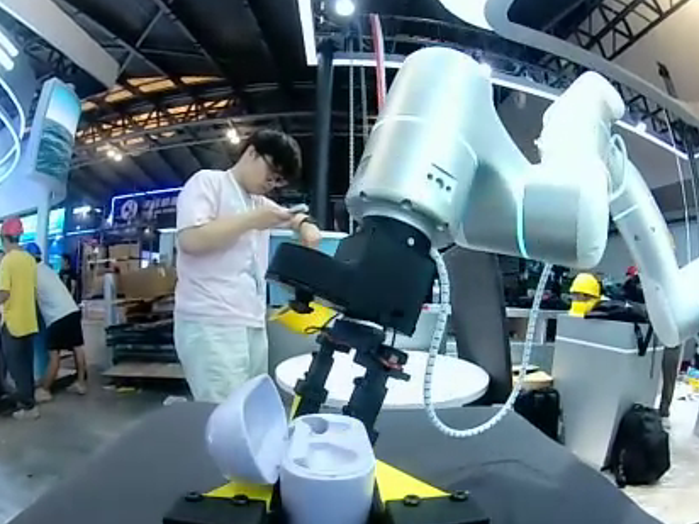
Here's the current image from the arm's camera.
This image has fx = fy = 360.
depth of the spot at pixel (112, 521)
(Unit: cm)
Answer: It's 21.2cm away.
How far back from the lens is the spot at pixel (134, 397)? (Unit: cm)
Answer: Around 236.9cm.
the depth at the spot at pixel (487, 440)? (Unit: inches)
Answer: Its depth is about 18.2in.
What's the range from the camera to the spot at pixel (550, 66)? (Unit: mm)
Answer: 3110mm from the camera.
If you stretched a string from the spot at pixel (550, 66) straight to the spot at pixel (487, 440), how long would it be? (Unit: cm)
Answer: I get 419.4cm.
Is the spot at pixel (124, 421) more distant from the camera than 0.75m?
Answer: Yes.
